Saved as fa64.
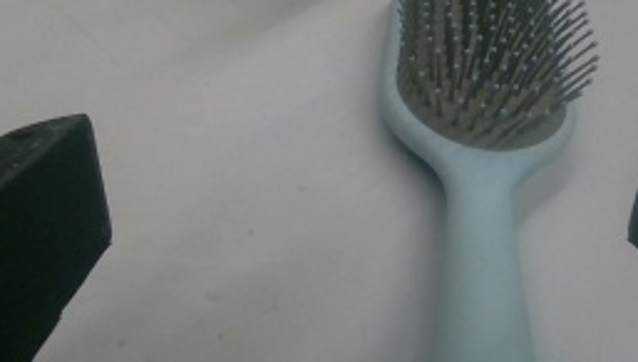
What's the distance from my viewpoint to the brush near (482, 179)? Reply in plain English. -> The depth is 0.165m.
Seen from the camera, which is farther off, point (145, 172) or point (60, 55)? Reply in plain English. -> Point (60, 55) is deeper.
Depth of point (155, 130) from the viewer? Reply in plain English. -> 0.198m, roughly.
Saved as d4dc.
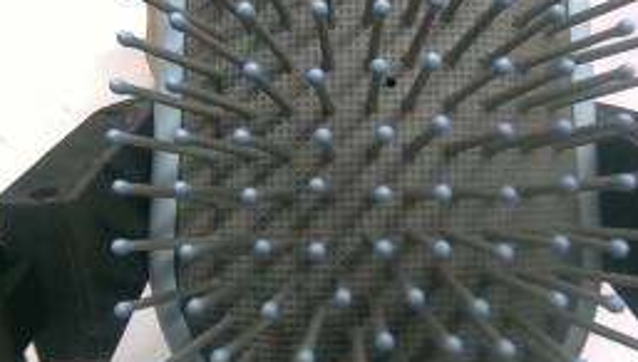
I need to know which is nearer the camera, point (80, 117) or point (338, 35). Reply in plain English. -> Point (338, 35) is closest.
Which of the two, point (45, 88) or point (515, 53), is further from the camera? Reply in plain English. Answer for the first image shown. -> Point (45, 88), it's more distant.
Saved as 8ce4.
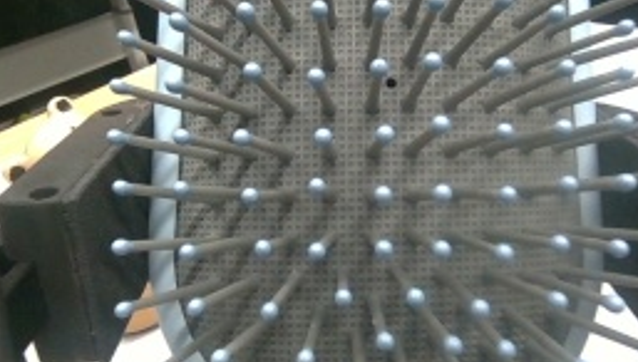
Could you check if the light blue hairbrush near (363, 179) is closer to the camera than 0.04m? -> Nope.
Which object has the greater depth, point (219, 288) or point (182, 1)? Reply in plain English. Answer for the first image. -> The farther one is point (182, 1).
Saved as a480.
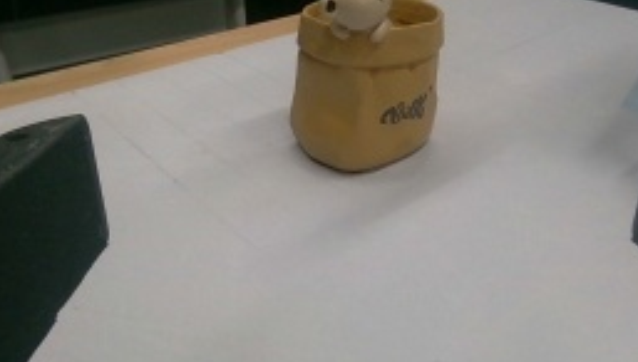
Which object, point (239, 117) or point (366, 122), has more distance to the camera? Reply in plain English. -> Point (239, 117) sits farther back.
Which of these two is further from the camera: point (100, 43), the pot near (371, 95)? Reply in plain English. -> Probably point (100, 43).
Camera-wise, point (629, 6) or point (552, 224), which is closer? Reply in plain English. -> Point (552, 224) is closer.
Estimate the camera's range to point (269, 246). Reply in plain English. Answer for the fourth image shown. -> Somewhere near 0.243m.
